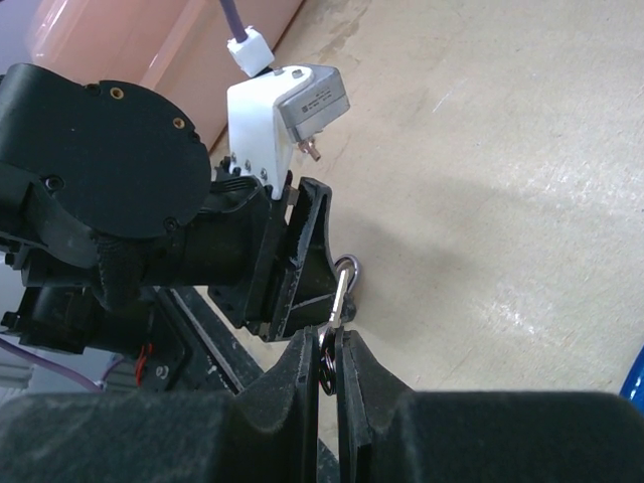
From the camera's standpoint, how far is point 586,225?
240 millimetres

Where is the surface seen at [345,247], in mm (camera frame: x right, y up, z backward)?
(20, -5, -360)

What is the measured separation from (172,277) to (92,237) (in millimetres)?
88

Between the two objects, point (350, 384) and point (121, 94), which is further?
point (121, 94)

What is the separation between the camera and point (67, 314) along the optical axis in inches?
16.46

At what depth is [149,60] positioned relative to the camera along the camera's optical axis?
0.482 meters

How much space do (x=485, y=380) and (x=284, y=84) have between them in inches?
7.82

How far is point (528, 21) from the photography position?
316mm

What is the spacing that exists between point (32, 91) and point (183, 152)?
0.153ft

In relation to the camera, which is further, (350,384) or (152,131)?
(152,131)

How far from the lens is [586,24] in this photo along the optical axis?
11.20 inches

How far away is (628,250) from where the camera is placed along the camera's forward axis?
222mm

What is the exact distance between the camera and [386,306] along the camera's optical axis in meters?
0.312

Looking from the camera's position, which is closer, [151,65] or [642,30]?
[642,30]

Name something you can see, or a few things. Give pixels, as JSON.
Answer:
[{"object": "key", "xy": [341, 292]}]

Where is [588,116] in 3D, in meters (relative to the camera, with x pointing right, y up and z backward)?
(0.163, 0.077, -0.262)

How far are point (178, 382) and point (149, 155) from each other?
35.2cm

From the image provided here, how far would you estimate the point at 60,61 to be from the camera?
450 millimetres
